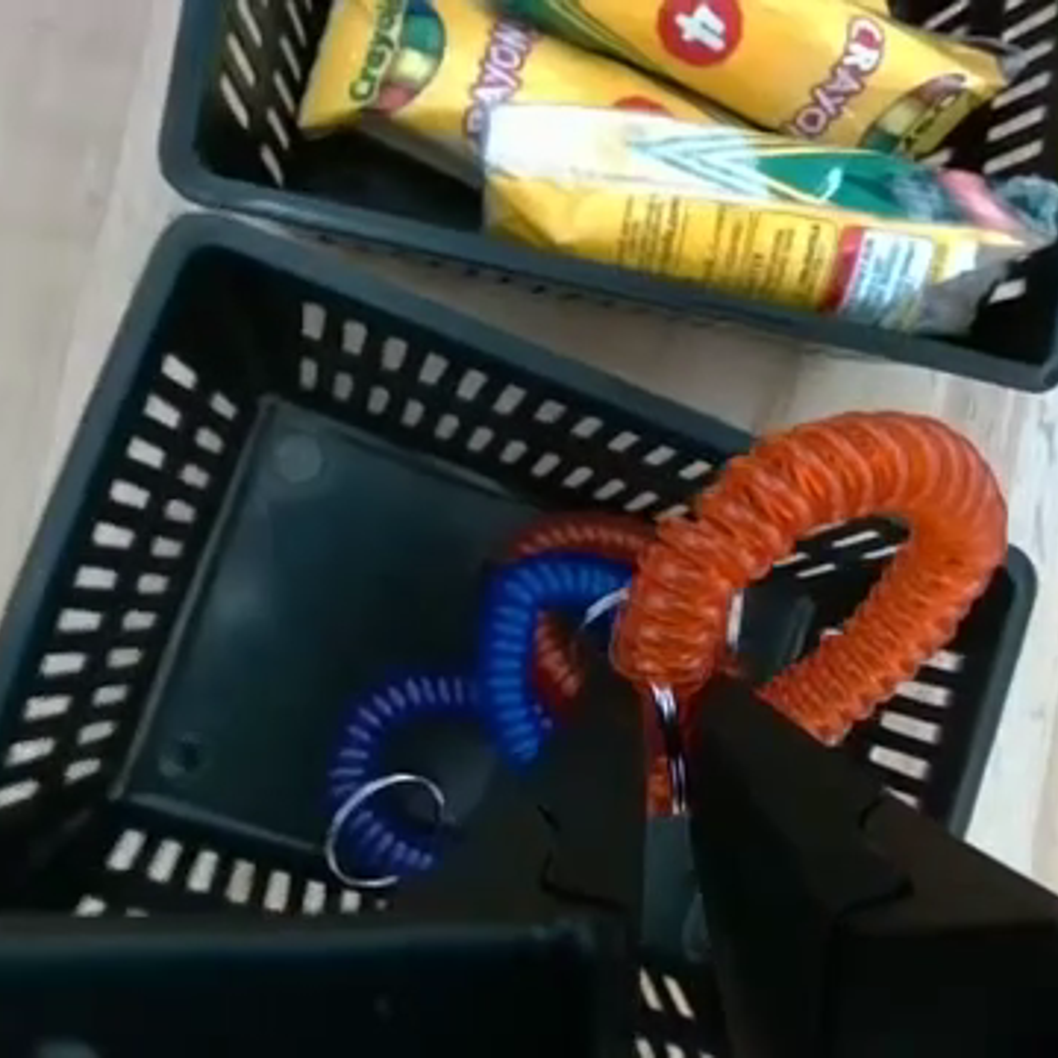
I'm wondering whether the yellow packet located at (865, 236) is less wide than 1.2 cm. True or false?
False.
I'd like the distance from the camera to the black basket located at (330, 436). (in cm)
About 19.1 cm.
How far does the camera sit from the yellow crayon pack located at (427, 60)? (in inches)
About 6.7 in.
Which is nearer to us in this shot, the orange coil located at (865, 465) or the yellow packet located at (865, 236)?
The orange coil.
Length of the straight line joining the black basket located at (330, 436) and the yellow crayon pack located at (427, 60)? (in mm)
About 72 mm.
